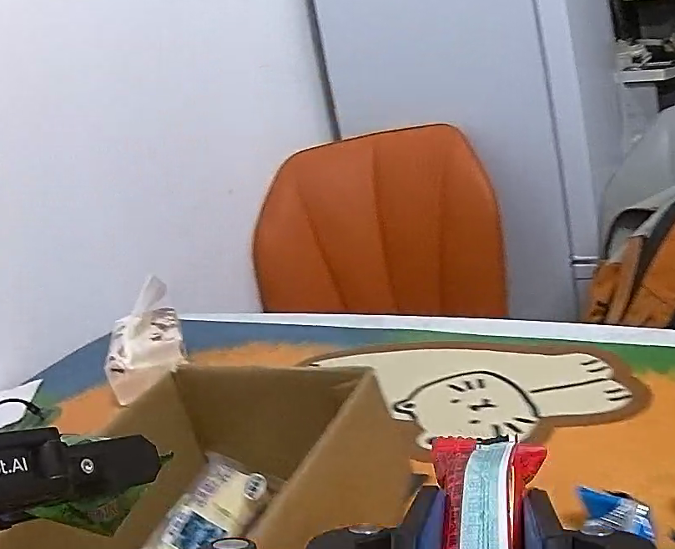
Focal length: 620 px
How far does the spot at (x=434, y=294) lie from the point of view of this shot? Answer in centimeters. 115.3 cm
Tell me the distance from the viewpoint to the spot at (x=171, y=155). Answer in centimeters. 104.6 cm
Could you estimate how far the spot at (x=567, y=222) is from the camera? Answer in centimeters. 110.7 cm
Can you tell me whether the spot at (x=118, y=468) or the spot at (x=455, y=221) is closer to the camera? The spot at (x=118, y=468)
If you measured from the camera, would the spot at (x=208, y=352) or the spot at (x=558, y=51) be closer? The spot at (x=208, y=352)
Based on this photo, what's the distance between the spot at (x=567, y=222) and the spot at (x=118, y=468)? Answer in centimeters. 105.7 cm
